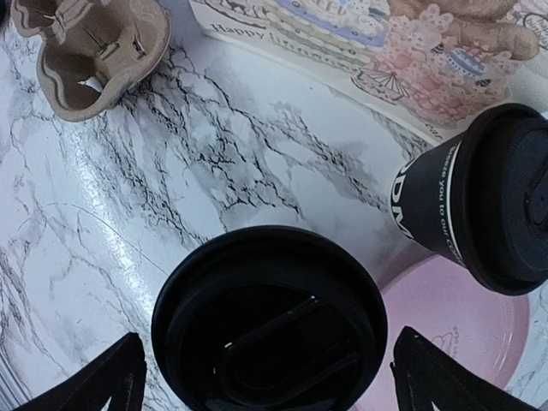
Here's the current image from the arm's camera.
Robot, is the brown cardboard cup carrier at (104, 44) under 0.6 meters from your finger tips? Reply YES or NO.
YES
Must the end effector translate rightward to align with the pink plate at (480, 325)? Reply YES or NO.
YES
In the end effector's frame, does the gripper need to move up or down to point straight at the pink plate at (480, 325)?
down
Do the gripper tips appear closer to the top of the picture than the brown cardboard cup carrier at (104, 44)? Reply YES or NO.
NO
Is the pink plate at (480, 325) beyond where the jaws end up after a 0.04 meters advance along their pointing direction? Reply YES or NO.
YES
